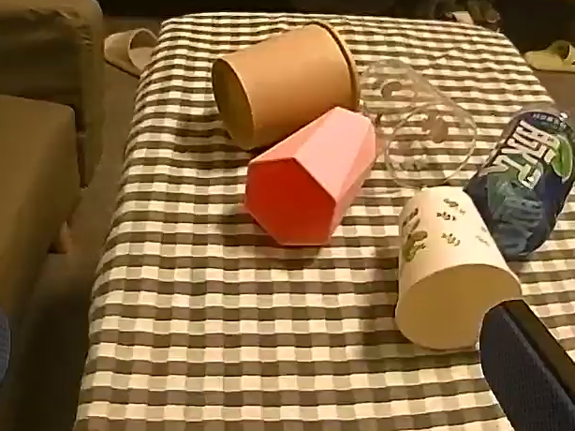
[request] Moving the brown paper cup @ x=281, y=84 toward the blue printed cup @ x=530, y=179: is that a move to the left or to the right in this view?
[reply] right
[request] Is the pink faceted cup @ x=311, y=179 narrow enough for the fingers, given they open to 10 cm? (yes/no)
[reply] Yes
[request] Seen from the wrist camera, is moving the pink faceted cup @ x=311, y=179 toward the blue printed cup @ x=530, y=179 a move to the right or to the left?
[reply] right
